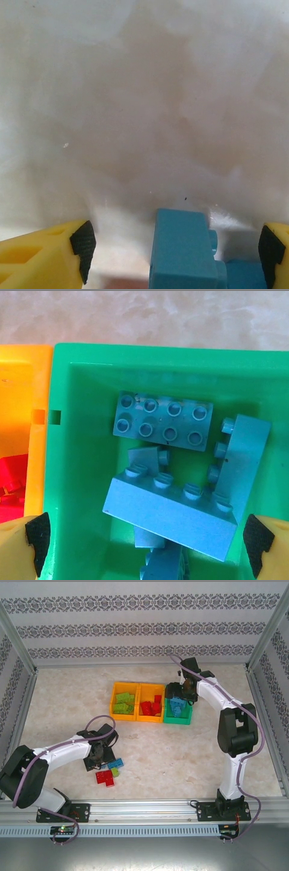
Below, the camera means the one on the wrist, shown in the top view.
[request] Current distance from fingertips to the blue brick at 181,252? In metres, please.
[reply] 0.019 metres
